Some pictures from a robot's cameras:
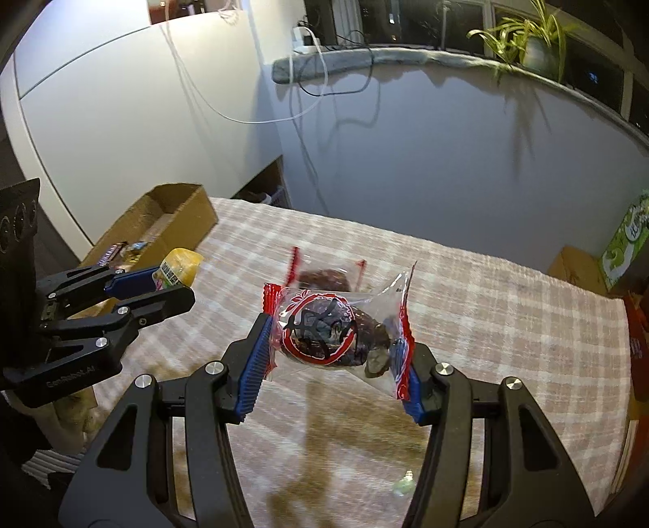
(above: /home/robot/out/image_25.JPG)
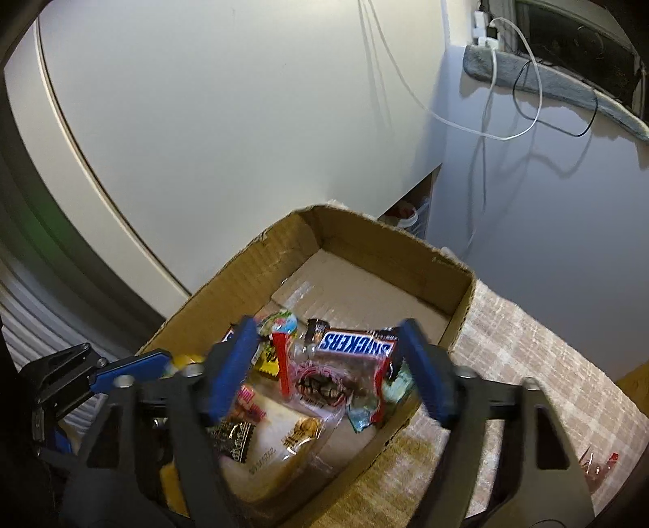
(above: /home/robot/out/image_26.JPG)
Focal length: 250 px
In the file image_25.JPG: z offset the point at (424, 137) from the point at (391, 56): 12.1 cm
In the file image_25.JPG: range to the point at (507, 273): 21.8 cm
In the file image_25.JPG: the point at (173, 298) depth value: 13.0 cm
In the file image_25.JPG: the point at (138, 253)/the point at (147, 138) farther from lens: the point at (147, 138)
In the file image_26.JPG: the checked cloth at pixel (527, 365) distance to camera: 14.7 cm
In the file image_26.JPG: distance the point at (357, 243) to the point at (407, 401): 14.2 cm
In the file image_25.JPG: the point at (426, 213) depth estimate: 70.2 cm
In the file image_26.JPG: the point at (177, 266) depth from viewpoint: 23.6 cm
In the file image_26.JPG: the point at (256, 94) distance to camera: 20.4 cm
